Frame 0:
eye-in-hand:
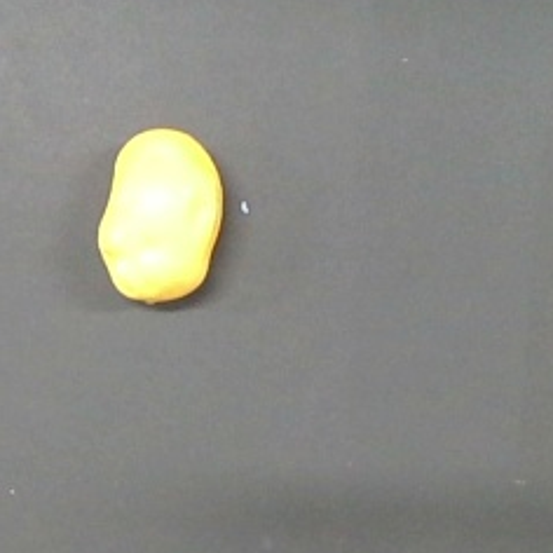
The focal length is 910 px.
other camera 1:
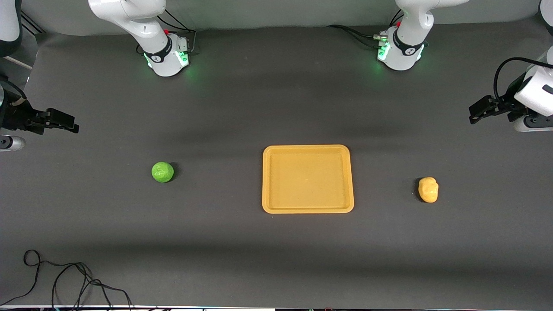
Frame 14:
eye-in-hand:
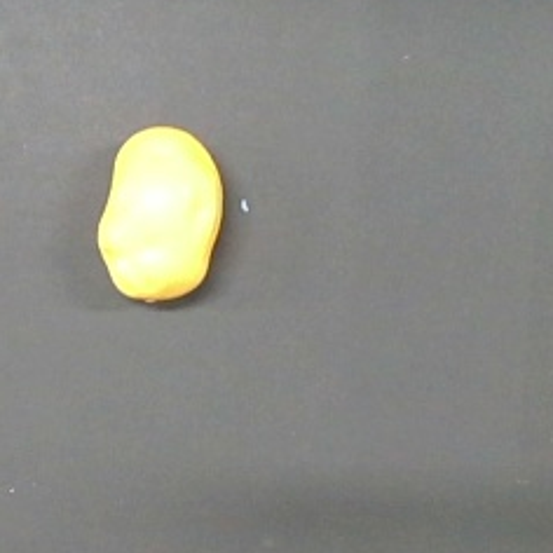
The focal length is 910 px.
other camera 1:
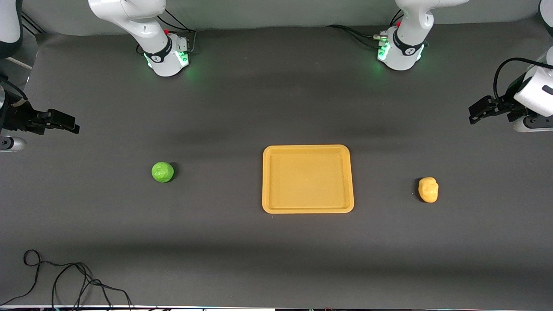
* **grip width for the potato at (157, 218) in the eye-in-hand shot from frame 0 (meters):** 0.065
